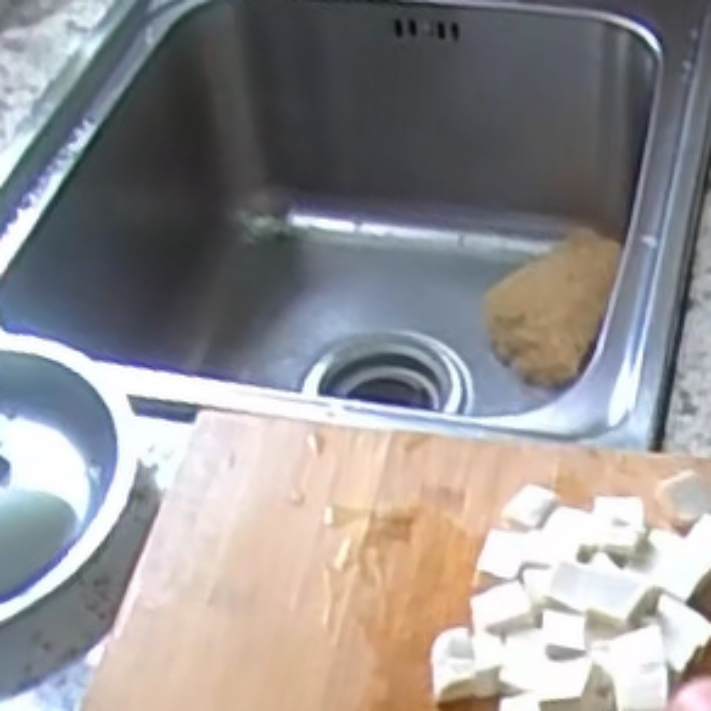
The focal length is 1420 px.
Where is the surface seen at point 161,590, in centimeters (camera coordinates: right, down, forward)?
(-7.9, 9.5, 58.8)

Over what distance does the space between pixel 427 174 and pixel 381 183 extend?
3.6 cm

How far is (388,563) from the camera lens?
58.2cm

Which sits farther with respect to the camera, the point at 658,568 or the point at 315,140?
the point at 315,140

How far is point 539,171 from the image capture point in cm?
99.6

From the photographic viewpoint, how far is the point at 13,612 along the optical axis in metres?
0.602

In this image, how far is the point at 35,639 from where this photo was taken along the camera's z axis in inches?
23.74

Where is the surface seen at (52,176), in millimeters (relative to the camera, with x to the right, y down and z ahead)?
(-177, -105, 835)

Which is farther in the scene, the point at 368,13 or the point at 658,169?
the point at 368,13

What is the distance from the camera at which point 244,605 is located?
0.579 m

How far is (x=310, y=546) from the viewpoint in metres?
0.595

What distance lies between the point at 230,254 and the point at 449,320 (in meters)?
0.177

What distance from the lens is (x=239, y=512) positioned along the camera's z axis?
60.8 centimetres

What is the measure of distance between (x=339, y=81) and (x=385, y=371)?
0.207 meters

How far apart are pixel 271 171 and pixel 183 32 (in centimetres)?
12.9

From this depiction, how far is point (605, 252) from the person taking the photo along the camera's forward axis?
37.96 inches

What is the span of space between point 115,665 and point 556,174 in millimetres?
548

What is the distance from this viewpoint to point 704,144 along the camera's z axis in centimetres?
78.1

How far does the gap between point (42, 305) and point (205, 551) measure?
46.7 centimetres

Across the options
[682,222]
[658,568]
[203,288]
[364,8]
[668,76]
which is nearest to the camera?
[658,568]

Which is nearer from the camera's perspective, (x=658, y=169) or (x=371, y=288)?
(x=658, y=169)

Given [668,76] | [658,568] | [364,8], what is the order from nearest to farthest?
1. [658,568]
2. [668,76]
3. [364,8]

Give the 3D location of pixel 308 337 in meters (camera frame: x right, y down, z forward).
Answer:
(-0.035, -0.014, 1.045)
